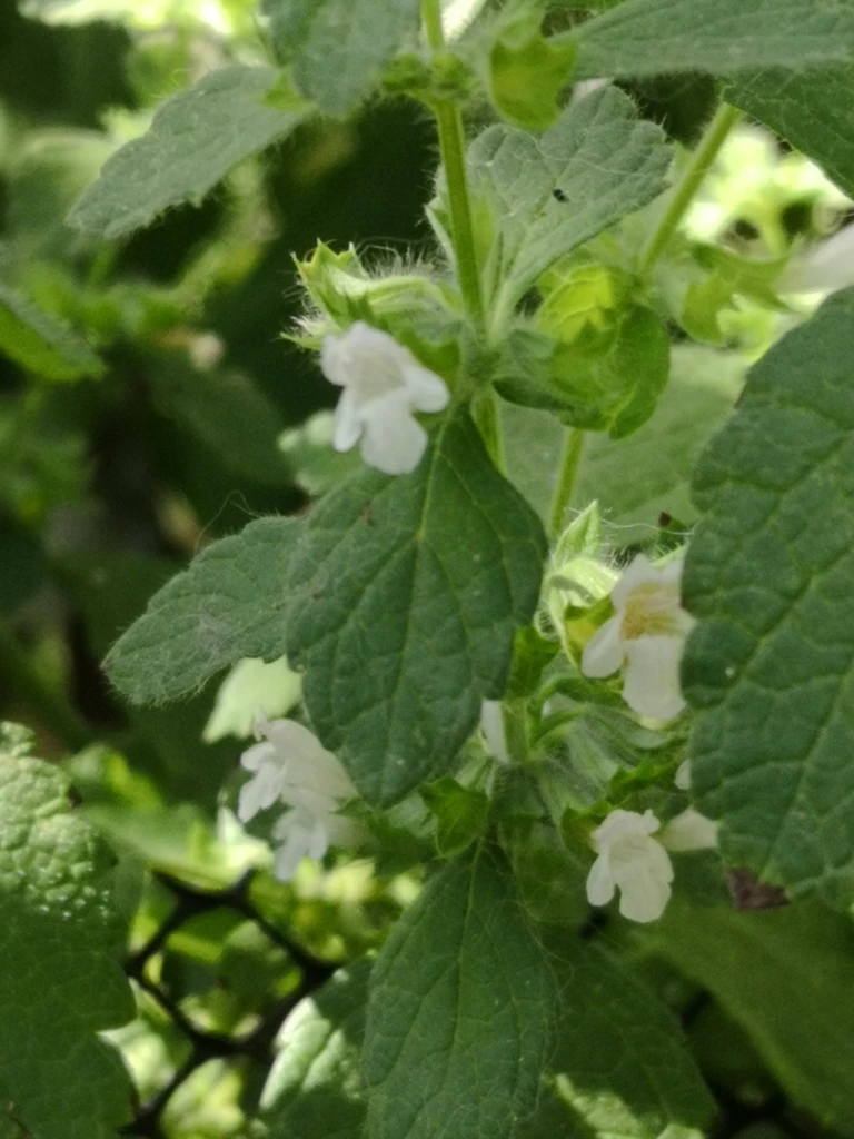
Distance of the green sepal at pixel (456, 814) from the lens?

16.1cm

